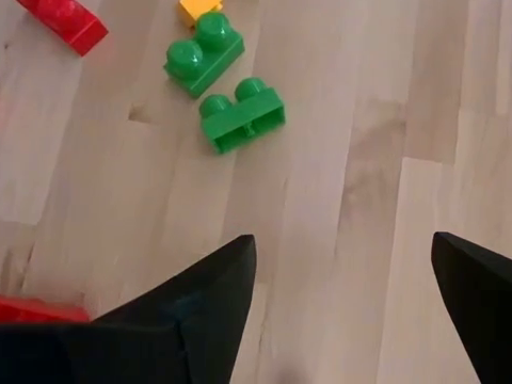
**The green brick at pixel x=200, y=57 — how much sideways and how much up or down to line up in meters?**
left 0.089 m, up 0.060 m

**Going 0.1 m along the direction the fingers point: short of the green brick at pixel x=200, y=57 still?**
yes

